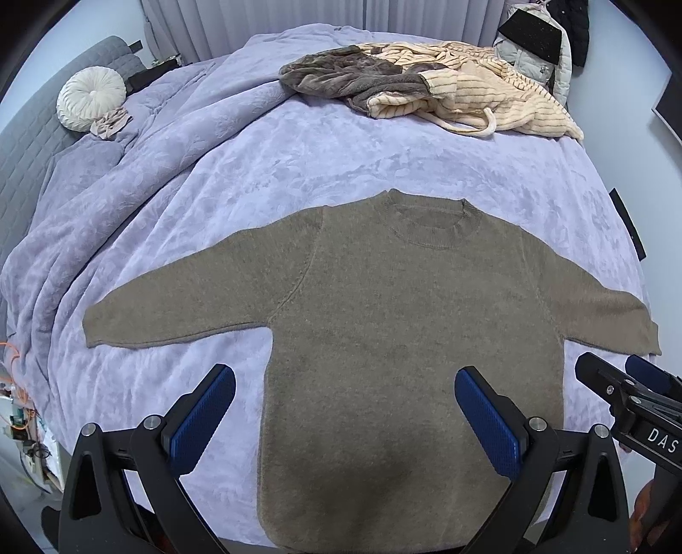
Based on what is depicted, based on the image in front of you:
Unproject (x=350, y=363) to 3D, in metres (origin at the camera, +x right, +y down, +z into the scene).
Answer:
(0.009, 0.086, 0.297)

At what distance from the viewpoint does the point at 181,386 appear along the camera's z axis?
29.2cm

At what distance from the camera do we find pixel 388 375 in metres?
0.287

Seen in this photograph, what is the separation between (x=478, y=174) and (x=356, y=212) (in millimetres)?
245

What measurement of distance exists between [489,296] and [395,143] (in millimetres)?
317

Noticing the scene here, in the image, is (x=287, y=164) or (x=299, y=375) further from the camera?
(x=287, y=164)

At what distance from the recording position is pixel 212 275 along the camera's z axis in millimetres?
355

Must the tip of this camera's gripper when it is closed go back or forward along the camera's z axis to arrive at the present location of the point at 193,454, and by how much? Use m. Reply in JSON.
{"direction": "back", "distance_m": 0.065}

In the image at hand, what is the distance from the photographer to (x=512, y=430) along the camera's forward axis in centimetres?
6.0

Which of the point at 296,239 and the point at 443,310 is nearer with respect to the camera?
the point at 443,310

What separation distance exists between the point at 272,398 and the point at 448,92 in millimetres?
607

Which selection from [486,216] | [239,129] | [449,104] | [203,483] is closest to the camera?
[203,483]

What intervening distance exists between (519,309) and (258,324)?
0.361m

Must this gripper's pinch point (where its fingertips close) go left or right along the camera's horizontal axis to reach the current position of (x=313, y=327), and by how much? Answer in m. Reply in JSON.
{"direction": "left", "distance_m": 0.035}

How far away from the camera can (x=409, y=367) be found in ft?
0.950

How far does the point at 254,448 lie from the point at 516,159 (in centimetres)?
69.3

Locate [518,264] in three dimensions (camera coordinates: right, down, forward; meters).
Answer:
(0.273, -0.039, 0.340)

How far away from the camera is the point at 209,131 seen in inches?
17.41

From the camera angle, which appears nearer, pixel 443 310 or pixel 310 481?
pixel 310 481

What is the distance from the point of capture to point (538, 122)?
1.402ft

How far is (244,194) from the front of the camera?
0.405m

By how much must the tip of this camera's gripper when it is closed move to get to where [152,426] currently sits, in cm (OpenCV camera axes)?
(-6.3, 1.1, -6.9)

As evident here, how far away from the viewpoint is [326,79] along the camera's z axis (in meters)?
0.466

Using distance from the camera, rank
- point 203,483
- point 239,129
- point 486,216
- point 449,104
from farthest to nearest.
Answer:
point 239,129
point 449,104
point 486,216
point 203,483

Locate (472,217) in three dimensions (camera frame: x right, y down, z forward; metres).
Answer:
(0.206, -0.114, 0.368)

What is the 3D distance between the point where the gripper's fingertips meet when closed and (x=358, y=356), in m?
0.175

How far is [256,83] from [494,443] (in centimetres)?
76.2
